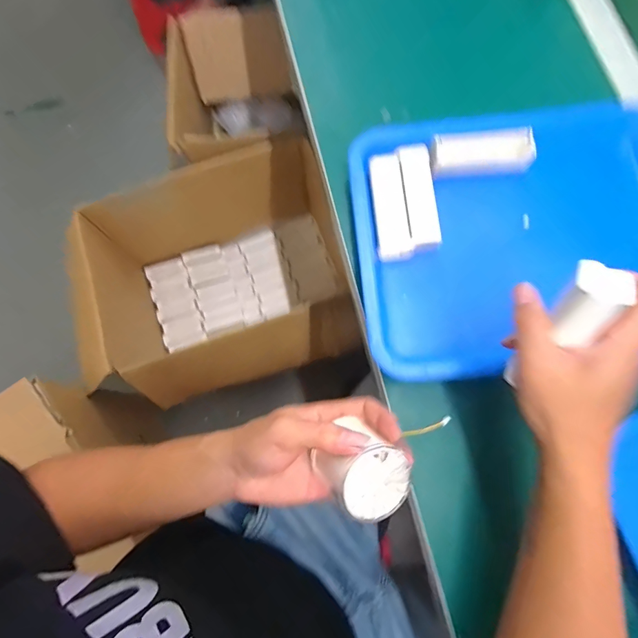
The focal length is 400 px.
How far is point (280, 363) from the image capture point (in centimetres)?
76.3

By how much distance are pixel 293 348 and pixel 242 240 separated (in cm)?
47.0

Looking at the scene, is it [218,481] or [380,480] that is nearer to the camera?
[380,480]

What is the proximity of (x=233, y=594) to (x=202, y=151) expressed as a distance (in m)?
0.776

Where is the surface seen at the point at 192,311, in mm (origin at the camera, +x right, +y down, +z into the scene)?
(-325, -20, 1027)

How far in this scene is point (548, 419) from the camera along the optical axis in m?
0.258

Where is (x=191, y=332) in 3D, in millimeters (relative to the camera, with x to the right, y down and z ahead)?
(-325, 34, 1015)

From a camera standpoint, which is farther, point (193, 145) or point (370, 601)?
point (193, 145)

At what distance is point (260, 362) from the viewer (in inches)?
29.59

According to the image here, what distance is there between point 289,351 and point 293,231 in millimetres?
456

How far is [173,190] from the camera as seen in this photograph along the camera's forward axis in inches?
32.45

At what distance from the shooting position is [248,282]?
3.503ft

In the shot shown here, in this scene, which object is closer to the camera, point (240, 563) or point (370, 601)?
point (240, 563)

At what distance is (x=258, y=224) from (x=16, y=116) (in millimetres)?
988

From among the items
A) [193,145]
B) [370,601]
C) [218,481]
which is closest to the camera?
[218,481]

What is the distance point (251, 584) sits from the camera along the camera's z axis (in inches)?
15.73

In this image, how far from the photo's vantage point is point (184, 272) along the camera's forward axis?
3.434 feet

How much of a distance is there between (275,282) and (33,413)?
0.600 meters

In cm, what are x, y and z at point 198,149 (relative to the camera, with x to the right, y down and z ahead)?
(-25.1, -35.1, 82.7)

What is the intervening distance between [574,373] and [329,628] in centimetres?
32.7

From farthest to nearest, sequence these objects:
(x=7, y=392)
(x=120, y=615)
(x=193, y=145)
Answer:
(x=193, y=145) > (x=7, y=392) > (x=120, y=615)

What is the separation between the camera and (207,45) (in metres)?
0.913

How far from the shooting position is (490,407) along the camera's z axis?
15.59 inches
